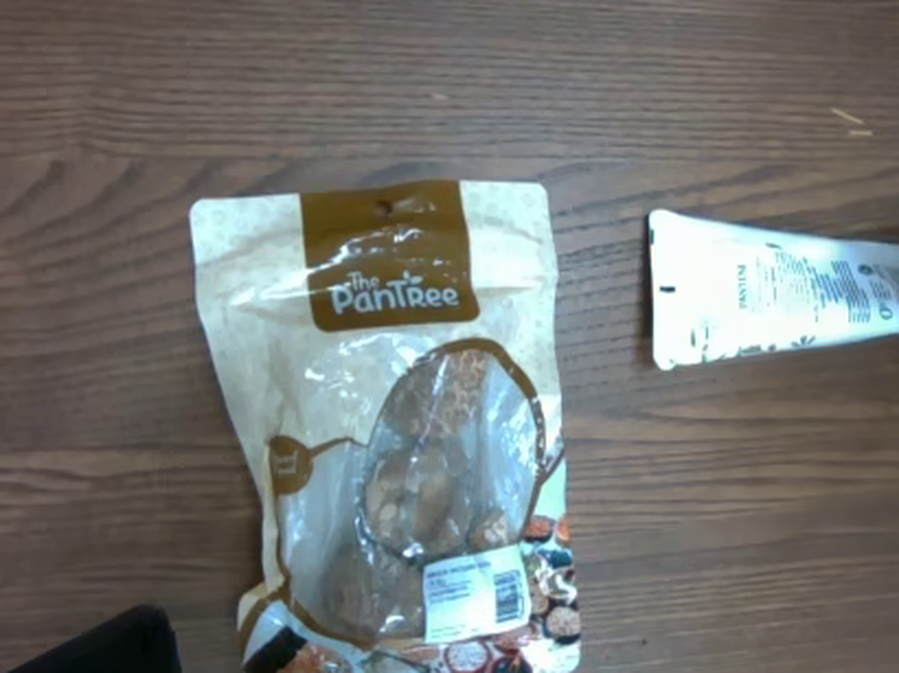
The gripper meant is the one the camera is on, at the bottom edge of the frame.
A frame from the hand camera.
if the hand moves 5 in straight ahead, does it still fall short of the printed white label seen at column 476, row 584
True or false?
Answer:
True
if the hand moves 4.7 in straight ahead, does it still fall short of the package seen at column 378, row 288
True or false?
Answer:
True
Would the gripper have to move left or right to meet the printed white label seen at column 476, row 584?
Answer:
Left
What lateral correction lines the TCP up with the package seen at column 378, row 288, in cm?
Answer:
Left by 6.7 cm
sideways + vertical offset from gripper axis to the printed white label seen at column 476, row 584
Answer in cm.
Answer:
Left by 2.8 cm, down by 14.1 cm
